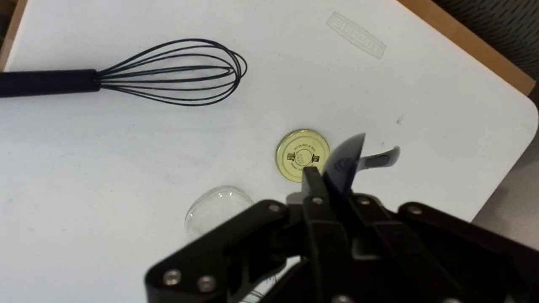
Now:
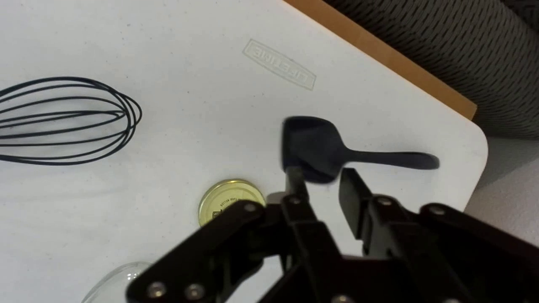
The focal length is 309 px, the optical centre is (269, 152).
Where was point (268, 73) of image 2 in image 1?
[345, 42]
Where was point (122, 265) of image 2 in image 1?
[217, 186]
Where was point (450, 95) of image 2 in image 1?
[510, 70]
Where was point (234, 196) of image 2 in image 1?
[306, 142]
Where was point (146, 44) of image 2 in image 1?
[251, 14]
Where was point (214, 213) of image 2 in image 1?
[288, 154]
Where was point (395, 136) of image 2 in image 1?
[449, 105]
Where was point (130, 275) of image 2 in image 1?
[222, 195]
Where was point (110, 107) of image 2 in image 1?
[222, 64]
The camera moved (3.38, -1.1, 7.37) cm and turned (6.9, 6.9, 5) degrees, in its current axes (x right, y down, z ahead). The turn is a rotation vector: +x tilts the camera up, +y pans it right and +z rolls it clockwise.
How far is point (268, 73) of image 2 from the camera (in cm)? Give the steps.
Same point in image 1: (345, 42)
Lens distortion: small
Without the rotation = (345, 42) rotated by (-6.9, -6.9, -5) degrees = (297, 80)
Parallax in x = 297 - 268 = 29 px
Pixels from centre = 297 - 269 = 28 px
Depth = (focal length * move right - pixels from centre * move ahead) / parallax = (309 * 3.38 - 28 * 7.37) / 29 = (1044.42 - 206.36) / 29 = 838.06 / 29 = 28.9 cm
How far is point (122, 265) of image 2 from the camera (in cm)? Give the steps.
Same point in image 1: (217, 186)
Lens distortion: small
Without the rotation = (217, 186) rotated by (-6.9, -6.9, -5) degrees = (181, 232)
Parallax in x = 181 - 122 = 59 px
Pixels from centre = 181 - 269 = -88 px
Depth = (focal length * move right - pixels from centre * move ahead) / parallax = (309 * 3.38 - (-88) * 7.37) / 59 = (1044.42 - (-648.56)) / 59 = 1692.98 / 59 = 28.7 cm
